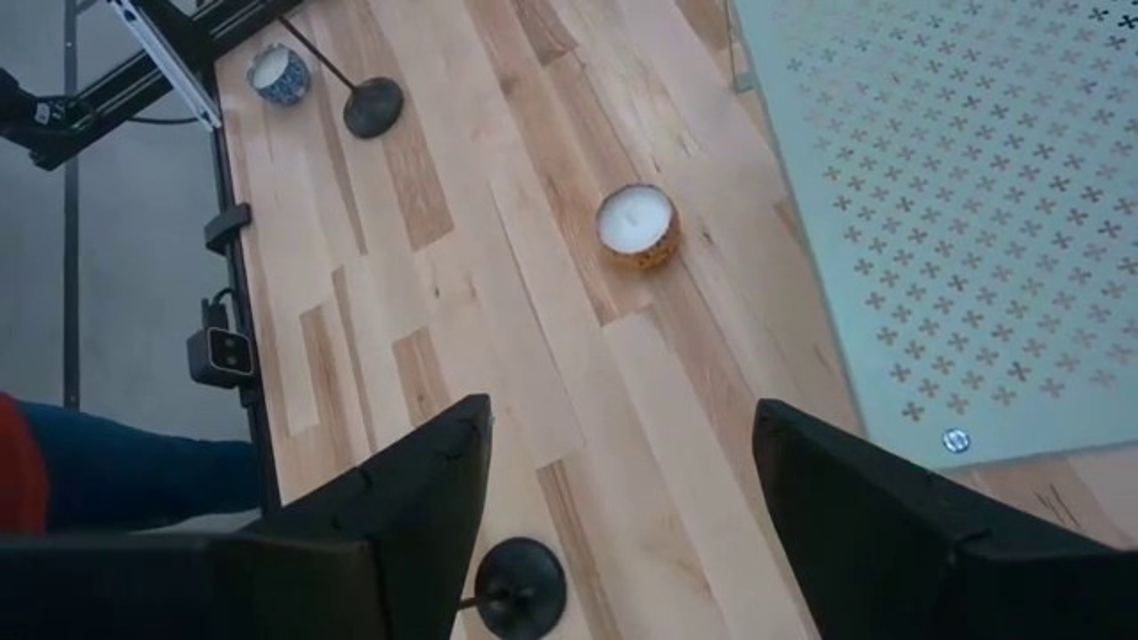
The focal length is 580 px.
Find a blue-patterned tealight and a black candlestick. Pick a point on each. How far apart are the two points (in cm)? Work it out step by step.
Blue-patterned tealight: pixel (278, 70), depth ≈ 61.2 cm
Black candlestick: pixel (374, 107), depth ≈ 58.6 cm
Difference across the image ≈ 12.4 cm
Depth difference = 61.2 - 58.6 = 2.6 cm
Straight-line distance = √(difference across the image² + depth difference²) = √(12.4² + 2.6²) = 12.7 cm
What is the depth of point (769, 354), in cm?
39.4
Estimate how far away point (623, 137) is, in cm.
49.1
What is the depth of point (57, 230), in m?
2.15
